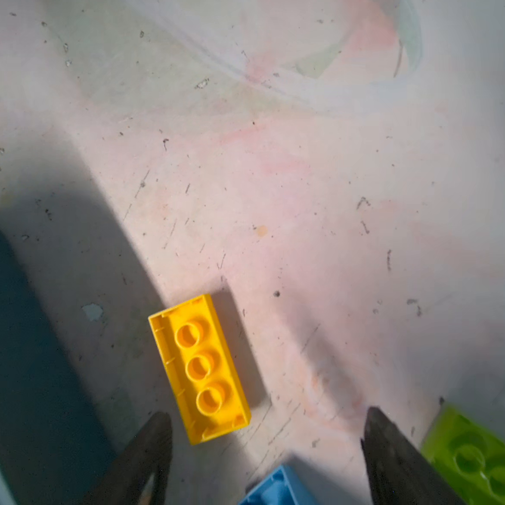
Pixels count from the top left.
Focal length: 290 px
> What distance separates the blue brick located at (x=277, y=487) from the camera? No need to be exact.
About 143 mm.
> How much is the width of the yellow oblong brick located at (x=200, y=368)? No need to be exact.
About 35 mm.
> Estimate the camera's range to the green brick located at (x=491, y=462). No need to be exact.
About 132 mm.
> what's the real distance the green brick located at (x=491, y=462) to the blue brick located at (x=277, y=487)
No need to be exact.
About 99 mm.
